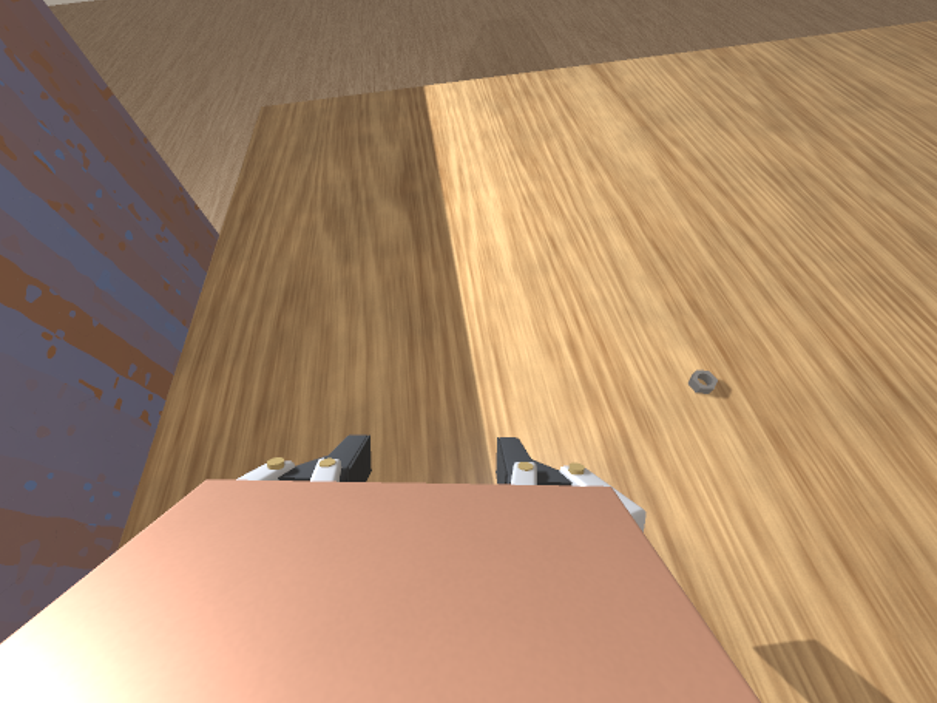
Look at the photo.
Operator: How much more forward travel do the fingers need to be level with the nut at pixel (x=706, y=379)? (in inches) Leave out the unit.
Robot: 3.9
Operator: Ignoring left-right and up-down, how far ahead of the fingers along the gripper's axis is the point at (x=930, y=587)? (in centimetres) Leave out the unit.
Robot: 1.8
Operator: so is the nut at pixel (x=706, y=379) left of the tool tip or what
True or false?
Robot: False
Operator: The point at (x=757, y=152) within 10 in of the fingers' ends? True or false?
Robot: False
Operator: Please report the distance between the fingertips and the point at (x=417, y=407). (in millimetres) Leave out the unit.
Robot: 101
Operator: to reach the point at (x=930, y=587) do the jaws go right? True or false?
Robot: True
